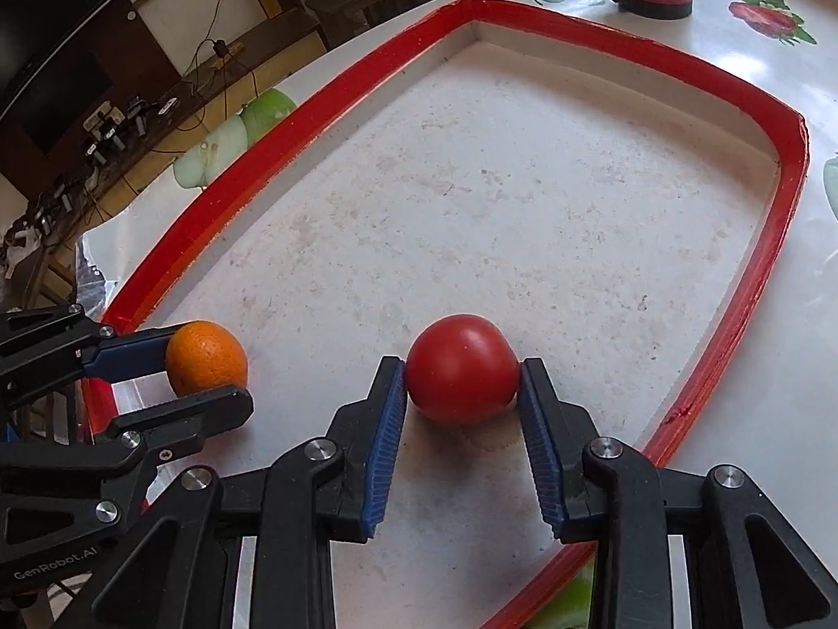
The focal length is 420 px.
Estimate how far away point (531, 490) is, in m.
0.112
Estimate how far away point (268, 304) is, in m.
0.169
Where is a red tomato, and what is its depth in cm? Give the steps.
Position in the image: (460, 365)
Endpoints: (411, 397), (509, 344)
Size in the image = sqrt((509 - 411)^2 + (397 - 344)^2) = 111 px
Real size ≈ 3.1 cm
Depth = focal length * real size / size in the image = 420 * 3.1 / 111 = 11.7 cm
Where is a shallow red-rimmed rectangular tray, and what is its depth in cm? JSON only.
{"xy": [483, 96], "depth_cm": 20.8}
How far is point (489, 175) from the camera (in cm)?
17.8
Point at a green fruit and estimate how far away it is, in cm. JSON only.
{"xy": [274, 105], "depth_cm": 23.4}
